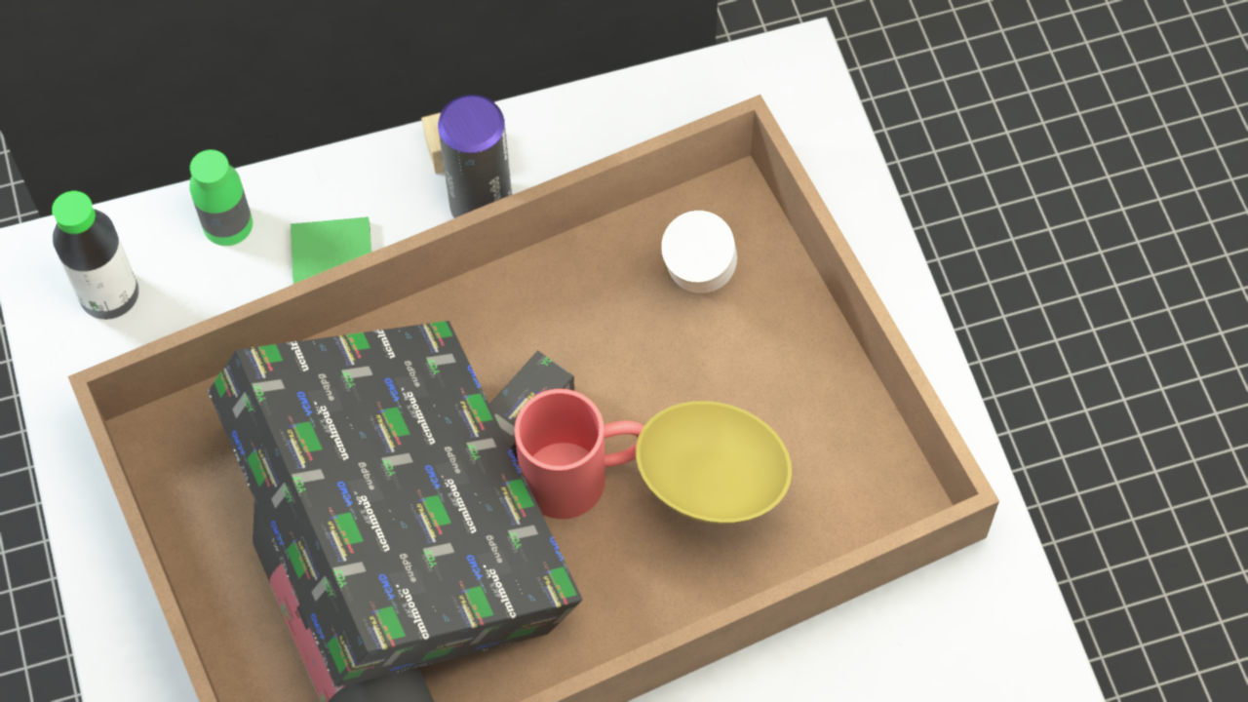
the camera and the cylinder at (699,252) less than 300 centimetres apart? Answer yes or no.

Yes.

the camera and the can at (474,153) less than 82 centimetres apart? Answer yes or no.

No.

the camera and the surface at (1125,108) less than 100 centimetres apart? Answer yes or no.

No.

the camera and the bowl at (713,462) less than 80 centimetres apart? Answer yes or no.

No.

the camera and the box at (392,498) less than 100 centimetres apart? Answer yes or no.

No.

